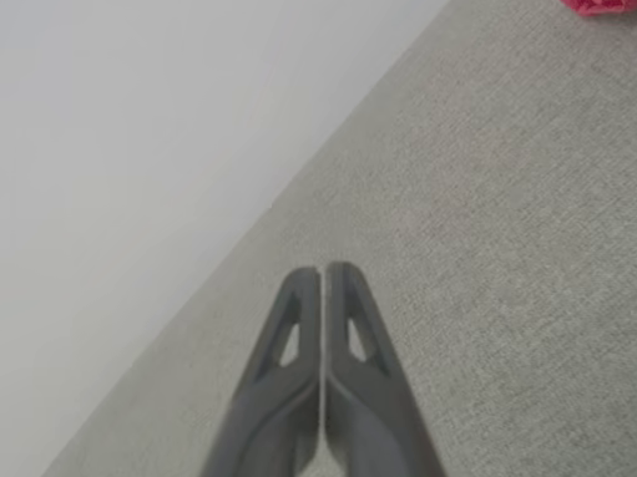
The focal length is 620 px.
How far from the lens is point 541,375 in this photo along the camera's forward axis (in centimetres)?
20.0

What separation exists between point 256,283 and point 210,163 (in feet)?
0.65

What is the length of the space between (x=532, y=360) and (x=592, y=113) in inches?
3.78

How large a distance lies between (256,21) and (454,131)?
28.4 centimetres

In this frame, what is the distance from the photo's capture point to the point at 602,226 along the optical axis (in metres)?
0.20

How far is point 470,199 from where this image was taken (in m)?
0.26

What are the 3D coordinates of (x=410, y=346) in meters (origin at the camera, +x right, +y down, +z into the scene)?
(0.037, 0.043, 0.251)

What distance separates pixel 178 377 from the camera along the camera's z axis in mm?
432

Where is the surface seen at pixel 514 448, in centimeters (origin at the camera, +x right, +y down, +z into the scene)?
(6.0, 6.4, 19.7)

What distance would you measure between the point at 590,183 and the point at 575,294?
1.64 inches

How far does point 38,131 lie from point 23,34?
0.272ft

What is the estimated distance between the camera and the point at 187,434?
0.37 meters

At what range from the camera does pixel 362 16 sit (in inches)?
21.06

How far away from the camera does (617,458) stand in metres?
0.17

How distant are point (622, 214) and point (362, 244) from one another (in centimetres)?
13.6

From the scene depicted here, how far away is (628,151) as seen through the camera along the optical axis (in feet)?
0.69

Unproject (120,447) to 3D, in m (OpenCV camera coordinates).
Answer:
(-0.146, 0.154, 0.468)

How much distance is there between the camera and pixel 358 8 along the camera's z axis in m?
0.53
